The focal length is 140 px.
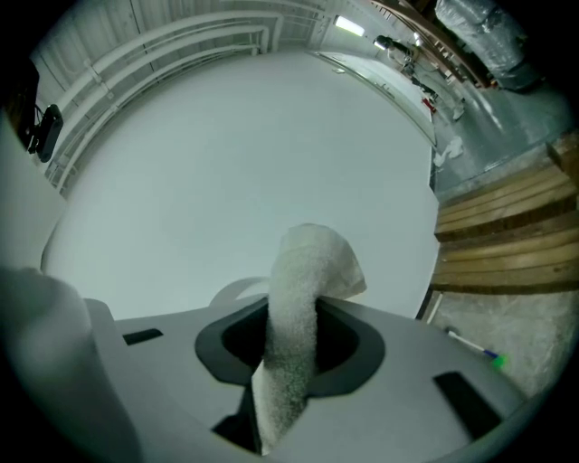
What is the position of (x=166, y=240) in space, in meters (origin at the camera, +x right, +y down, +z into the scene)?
(-0.475, 0.039, 0.419)

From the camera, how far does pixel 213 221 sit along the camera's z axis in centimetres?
46.6

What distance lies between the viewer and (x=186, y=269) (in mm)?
416

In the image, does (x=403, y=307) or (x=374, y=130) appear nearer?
(x=403, y=307)

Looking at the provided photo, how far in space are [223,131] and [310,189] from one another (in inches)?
20.11

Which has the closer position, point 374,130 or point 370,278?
point 370,278

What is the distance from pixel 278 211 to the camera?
501 mm

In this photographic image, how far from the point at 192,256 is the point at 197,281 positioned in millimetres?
93

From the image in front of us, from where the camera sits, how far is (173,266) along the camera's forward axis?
0.41 metres

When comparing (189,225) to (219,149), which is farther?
(219,149)

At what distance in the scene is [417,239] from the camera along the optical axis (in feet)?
1.96

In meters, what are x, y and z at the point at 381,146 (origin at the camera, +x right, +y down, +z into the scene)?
(0.530, -0.486, 0.641)

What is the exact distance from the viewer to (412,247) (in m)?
0.58

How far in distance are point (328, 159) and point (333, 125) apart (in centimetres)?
26.4

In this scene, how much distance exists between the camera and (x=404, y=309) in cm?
53.9

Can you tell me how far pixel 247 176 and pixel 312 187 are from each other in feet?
0.86

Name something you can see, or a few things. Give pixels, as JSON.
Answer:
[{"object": "white cloth", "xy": [304, 307]}]

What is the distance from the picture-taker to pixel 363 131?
64.2 cm
